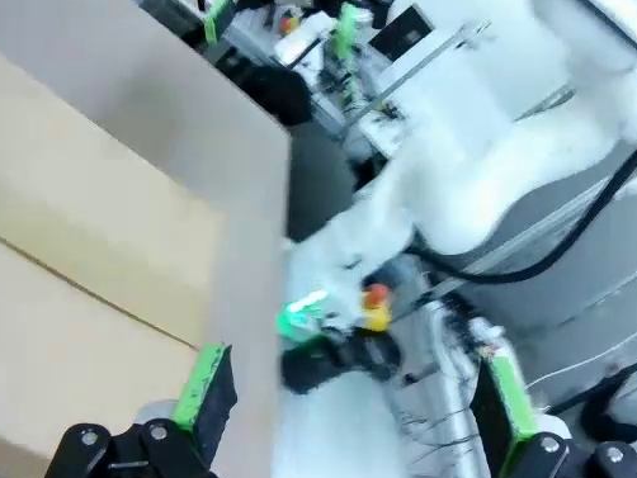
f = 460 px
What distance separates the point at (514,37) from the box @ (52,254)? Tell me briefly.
Estimated: 3.33 meters.
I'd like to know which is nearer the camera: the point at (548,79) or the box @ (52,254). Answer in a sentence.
The box @ (52,254) is the nearer one.
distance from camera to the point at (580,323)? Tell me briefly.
Roughly 2.40 meters.
